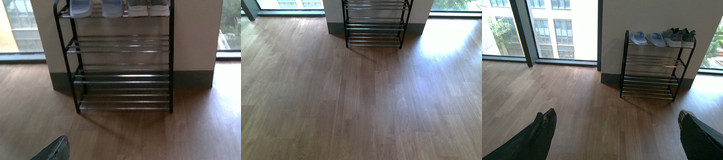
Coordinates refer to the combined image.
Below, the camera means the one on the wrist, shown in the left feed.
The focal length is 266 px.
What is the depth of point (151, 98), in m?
1.422
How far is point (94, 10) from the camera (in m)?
1.293
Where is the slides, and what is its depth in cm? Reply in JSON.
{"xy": [80, 6], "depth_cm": 119.3}
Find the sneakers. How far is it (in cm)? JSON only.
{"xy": [138, 0], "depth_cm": 117.5}
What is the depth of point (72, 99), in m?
1.419
